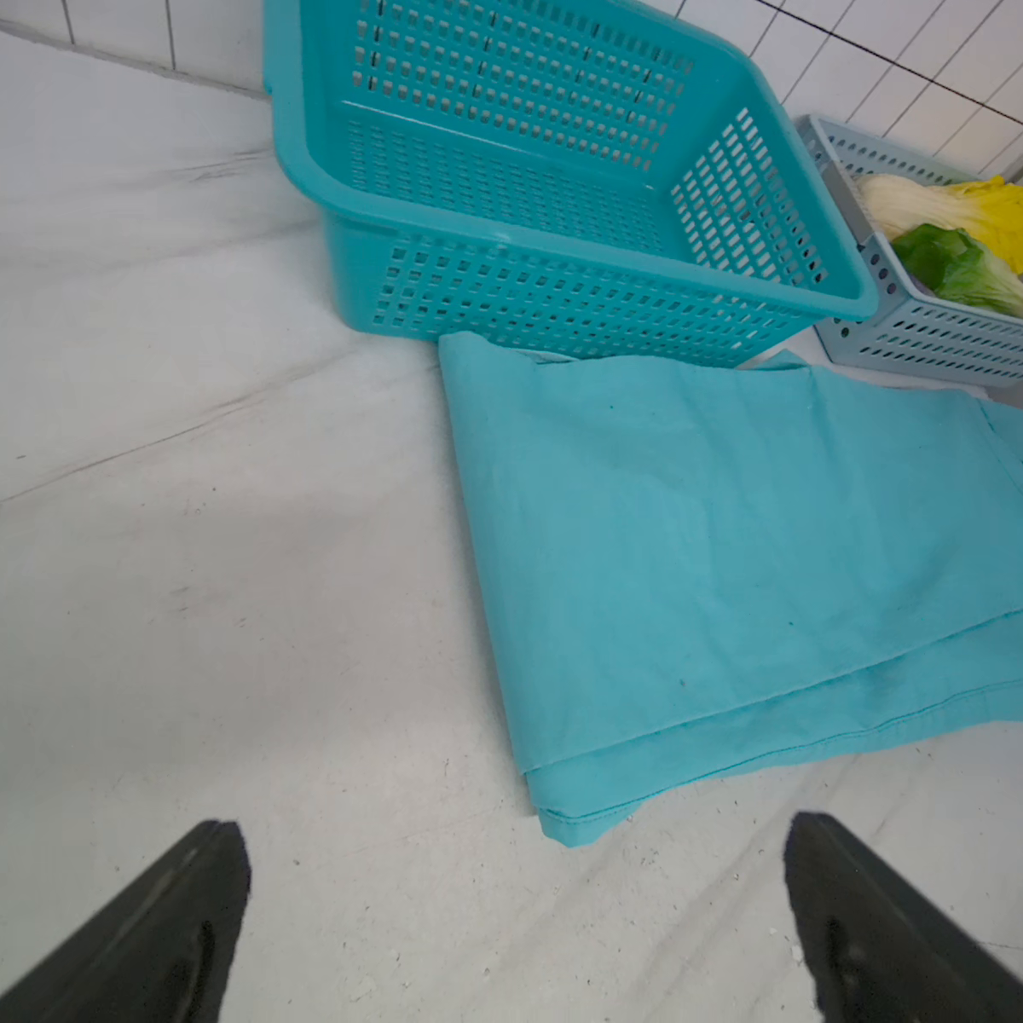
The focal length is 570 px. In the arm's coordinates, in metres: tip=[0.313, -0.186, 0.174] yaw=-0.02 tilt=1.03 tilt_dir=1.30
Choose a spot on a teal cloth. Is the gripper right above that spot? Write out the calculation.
Teal cloth: at (792, 563)
Going straight down, the gripper lands at: (335, 845)
Gap right in the image ~ 0.241 m
Gap up in the image ~ 0.138 m
Image right, in the arm's axes = (cos(yaw), sin(yaw)) = (cos(-0.02), sin(-0.02)) = (1.000, -0.020)
Image up, in the arm's axes = (-sin(yaw), cos(yaw)) = (0.020, 1.000)
Move = gap right * image right + gap up * image up = 0.241 * (1.000, -0.020) + 0.138 * (0.020, 1.000) = (0.244, 0.133) m
New position = tip + move = (0.313, -0.186) + (0.244, 0.133) = (0.557, -0.053) m
Distance to move = sqrt(0.244**2 + 0.133**2) = 0.278 m
Lined up (within 0.02 m)? 0.278 >= 0.02, so no
